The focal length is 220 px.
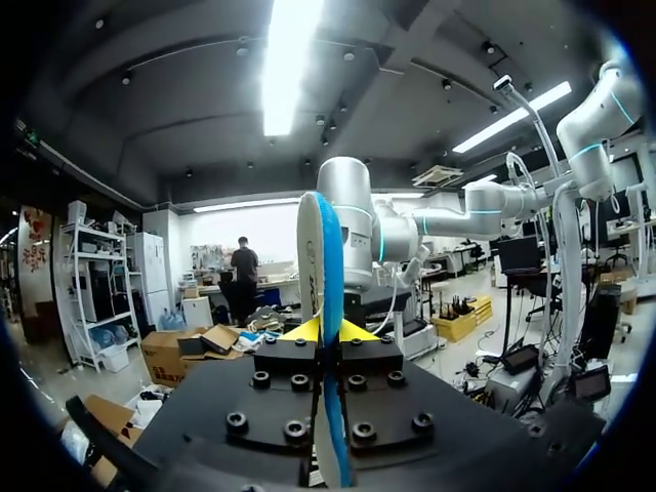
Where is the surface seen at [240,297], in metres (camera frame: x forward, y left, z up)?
(3.145, 1.421, -0.903)

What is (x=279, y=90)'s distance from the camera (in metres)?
1.502

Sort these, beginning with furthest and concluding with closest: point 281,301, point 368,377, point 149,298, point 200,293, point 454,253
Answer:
point 454,253 → point 281,301 → point 200,293 → point 149,298 → point 368,377

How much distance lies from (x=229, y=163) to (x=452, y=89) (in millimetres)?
4480

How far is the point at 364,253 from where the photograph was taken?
0.306m

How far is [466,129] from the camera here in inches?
141.61

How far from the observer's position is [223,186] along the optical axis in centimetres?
419.9

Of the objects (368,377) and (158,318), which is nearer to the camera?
(368,377)

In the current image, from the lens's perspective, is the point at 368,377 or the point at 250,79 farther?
the point at 250,79

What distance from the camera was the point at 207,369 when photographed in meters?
0.557

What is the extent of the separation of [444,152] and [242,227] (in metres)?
5.200

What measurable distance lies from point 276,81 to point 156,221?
13.537 ft

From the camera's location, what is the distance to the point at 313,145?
157.33 inches

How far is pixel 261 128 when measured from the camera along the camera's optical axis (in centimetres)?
317.4

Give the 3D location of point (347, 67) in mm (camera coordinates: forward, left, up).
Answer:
(2095, -226, 2206)

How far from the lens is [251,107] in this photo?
2584mm

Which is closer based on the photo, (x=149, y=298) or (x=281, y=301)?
(x=149, y=298)

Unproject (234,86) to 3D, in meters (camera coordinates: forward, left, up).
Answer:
(2.071, 1.238, 1.992)

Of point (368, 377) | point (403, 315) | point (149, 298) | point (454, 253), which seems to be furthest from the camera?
point (454, 253)

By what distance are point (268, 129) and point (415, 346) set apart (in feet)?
8.578

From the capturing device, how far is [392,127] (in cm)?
366.0

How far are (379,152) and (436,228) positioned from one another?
4548 millimetres

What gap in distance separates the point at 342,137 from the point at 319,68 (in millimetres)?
1324
